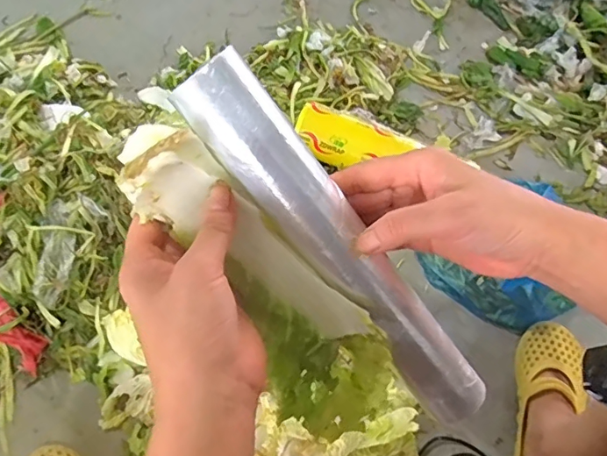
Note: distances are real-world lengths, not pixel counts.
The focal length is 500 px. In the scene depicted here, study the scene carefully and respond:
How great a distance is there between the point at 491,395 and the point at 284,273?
0.640 metres

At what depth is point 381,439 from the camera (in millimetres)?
634

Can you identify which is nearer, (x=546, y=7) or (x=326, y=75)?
(x=326, y=75)

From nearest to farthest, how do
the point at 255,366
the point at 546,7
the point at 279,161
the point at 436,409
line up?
the point at 255,366
the point at 279,161
the point at 436,409
the point at 546,7

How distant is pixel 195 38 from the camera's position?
1.125 meters

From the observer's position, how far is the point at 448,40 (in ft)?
3.862

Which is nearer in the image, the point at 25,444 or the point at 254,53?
the point at 25,444

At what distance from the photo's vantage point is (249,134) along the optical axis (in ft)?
0.916

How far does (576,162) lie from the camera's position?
1.016 meters

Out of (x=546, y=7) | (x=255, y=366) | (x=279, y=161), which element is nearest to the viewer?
(x=255, y=366)

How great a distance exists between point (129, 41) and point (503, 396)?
1.034m

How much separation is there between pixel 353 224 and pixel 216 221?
9.0cm

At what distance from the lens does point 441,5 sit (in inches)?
48.57

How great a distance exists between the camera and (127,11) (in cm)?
114.7

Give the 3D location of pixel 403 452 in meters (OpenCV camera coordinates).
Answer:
(0.141, 0.318, 0.704)

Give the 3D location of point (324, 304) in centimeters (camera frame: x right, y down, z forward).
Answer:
(1.3, 4.8, 30.8)

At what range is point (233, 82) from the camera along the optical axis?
0.270 m

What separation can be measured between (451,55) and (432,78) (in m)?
0.098

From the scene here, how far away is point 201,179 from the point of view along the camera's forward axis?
10.96 inches

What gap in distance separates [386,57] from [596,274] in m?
0.917

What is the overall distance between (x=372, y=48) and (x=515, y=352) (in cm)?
69.8

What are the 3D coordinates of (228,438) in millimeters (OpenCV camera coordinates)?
(-34, 97, 228)
